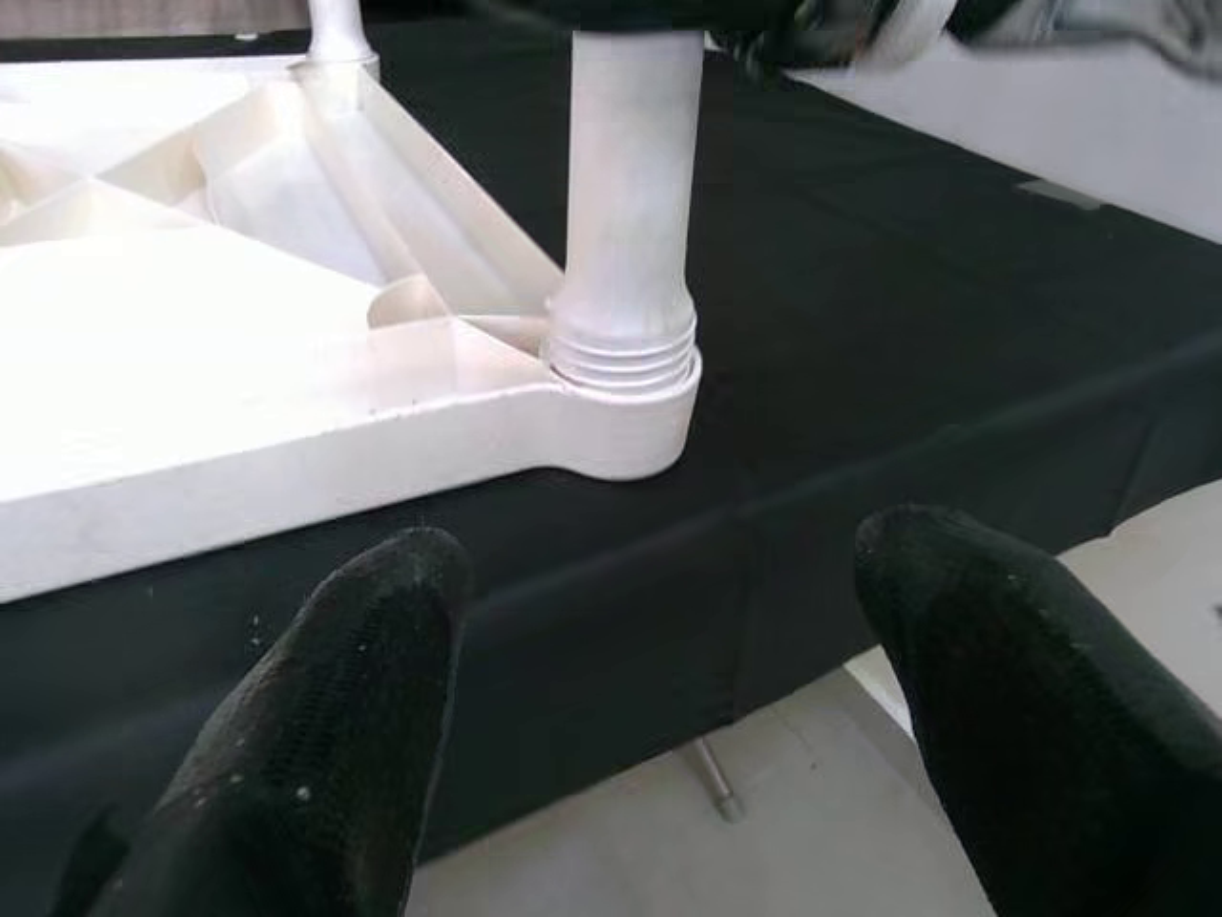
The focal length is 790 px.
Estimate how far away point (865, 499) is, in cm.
28.6
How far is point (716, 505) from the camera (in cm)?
25.8
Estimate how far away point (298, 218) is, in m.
0.392
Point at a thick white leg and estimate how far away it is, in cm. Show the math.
Location: (621, 339)
Edges: (570, 211), (688, 214)
Span in pixels = √((688 - 570)² + (214 - 211)²) = 118 px
Physical span ≈ 3.4 cm
Depth = focal length · physical span / span in pixels = 790 · 3.4 / 118 = 22.8 cm
